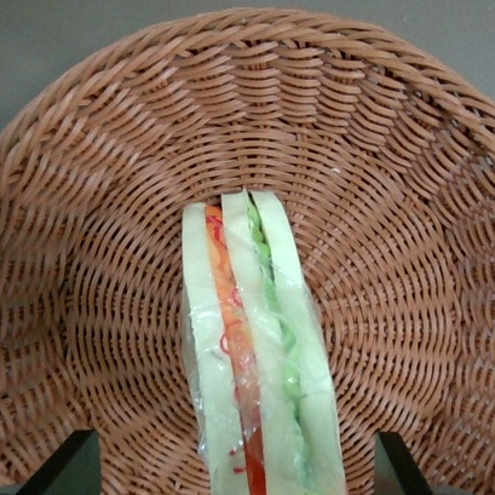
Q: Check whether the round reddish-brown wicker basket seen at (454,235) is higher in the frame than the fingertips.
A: Yes.
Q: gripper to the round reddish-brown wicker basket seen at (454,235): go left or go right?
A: The answer is right.
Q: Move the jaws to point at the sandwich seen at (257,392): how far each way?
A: 6 mm to the right and 16 mm up, roughly.
